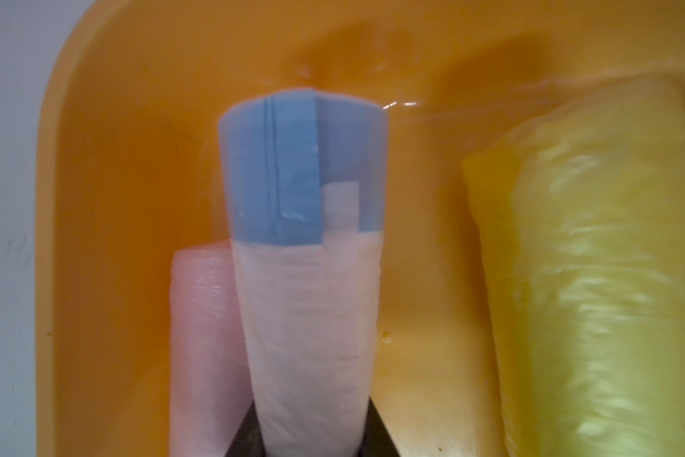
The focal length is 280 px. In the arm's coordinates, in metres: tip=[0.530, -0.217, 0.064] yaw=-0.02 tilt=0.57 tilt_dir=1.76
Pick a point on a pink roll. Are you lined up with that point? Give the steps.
Pink roll: pixel (204, 341)
Spot straight below the gripper: (306, 397)
Gap right in the picture ≈ -0.037 m
Gap up in the picture ≈ 0.017 m
Picture right, in the arm's axes = (cos(yaw), sin(yaw)) = (cos(-0.02), sin(-0.02)) = (1.000, -0.020)
Picture up, in the arm's axes = (-sin(yaw), cos(yaw)) = (0.020, 1.000)
Move = gap right × picture right + gap up × picture up = -0.037 × (1.000, -0.020) + 0.017 × (0.020, 1.000) = (-0.037, 0.018) m
Target = tip + move = (0.530, -0.217) + (-0.037, 0.018) = (0.493, -0.199) m
Distance to move = √((-0.037)² + 0.018²) = 0.041 m
Lined up (within 0.02 m)? 0.041 ≥ 0.02, so no
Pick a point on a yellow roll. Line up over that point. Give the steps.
Yellow roll: pixel (584, 277)
Spot straight below the gripper: (306, 397)
Gap right in the picture ≈ 0.083 m
Gap up in the picture ≈ 0.039 m
Picture right, in the arm's axes = (cos(yaw), sin(yaw)) = (cos(-0.02), sin(-0.02)) = (1.000, -0.020)
Picture up, in the arm's axes = (-sin(yaw), cos(yaw)) = (0.020, 1.000)
Move = gap right × picture right + gap up × picture up = 0.083 × (1.000, -0.020) + 0.039 × (0.020, 1.000) = (0.084, 0.037) m
Target = tip + move = (0.530, -0.217) + (0.084, 0.037) = (0.614, -0.180) m
Distance to move = √(0.084² + 0.037²) = 0.092 m
Lined up to begin with (within 0.02 m)? 0.092 ≥ 0.02, so no
